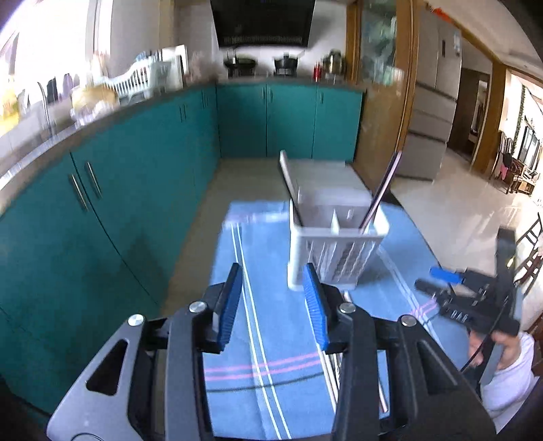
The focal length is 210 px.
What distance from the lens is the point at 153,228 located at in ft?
2.427

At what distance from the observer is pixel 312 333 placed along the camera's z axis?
0.958 ft

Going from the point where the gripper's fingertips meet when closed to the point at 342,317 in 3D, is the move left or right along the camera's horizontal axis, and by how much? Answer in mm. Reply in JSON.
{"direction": "right", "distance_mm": 27}

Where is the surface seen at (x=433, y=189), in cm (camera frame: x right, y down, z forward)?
(172.7, -27.8, 171.7)

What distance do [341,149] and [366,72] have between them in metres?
0.813

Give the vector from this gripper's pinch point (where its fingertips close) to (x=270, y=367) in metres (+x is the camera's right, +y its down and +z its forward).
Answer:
(0.000, 0.188, 0.116)

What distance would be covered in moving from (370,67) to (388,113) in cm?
54.7

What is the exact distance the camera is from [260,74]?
1.736 meters

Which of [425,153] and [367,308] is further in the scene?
[425,153]

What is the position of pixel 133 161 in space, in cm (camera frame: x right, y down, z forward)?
(-46.9, -18.4, 58.4)

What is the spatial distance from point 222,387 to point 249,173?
5.336ft

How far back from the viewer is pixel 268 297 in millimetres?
346

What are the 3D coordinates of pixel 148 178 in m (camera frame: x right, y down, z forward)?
(-0.470, -0.143, 0.696)

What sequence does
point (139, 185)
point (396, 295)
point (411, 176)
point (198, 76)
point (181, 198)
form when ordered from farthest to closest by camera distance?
point (411, 176), point (198, 76), point (181, 198), point (139, 185), point (396, 295)

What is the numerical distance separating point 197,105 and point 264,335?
1.306 meters

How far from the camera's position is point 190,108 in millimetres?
1030

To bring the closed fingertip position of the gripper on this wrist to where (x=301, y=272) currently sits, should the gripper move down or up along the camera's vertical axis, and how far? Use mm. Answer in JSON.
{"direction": "down", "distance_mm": 58}

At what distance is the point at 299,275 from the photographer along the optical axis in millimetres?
341

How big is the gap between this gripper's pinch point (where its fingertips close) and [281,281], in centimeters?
25.9

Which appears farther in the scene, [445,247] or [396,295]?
[445,247]

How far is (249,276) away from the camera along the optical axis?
38.1 centimetres

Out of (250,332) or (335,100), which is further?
(335,100)

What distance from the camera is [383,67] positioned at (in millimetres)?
1115

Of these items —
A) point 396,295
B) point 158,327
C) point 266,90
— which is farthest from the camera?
point 266,90

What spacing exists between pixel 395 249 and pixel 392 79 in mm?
1323

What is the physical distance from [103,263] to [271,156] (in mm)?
1684

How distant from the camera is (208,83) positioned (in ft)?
4.188
